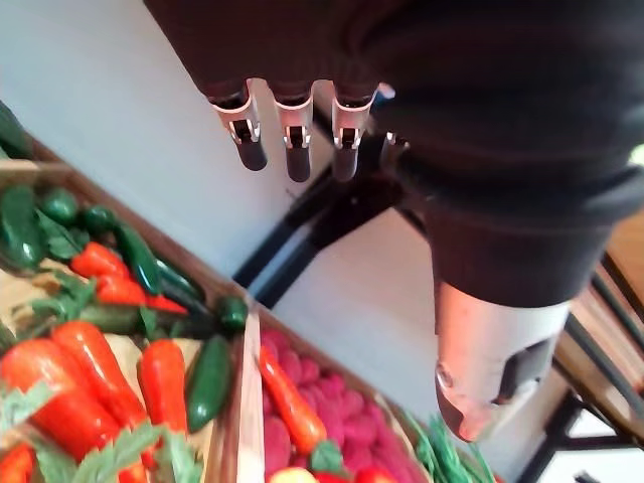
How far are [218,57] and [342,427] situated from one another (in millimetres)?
491

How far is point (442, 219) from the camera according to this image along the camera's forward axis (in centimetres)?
7.3

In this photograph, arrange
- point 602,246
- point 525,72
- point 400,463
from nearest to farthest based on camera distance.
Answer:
point 525,72, point 602,246, point 400,463

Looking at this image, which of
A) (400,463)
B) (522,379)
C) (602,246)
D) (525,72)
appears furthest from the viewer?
(400,463)

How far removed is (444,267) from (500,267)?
0.63 inches

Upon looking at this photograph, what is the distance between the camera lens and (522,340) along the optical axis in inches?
3.19

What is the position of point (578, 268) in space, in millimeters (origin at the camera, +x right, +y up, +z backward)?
(54, -4, -66)

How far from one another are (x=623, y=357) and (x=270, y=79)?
67.7cm

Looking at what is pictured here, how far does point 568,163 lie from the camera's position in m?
0.052

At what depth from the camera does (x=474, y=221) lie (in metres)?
0.065

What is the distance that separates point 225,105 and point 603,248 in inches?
5.48

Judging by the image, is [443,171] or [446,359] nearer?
[443,171]

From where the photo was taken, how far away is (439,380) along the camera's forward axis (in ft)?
0.360

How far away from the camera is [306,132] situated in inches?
6.86

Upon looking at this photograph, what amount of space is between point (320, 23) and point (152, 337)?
15.46 inches

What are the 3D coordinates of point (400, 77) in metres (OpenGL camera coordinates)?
(0.013, 0.033, -0.058)

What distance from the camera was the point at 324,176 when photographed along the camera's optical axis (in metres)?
0.636

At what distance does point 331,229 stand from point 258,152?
19.51 inches

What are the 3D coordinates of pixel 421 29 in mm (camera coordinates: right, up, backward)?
(14, 34, -47)

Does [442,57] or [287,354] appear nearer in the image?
[442,57]

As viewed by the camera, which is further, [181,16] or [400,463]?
[400,463]

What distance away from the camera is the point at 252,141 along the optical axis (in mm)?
161

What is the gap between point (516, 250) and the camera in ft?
0.213
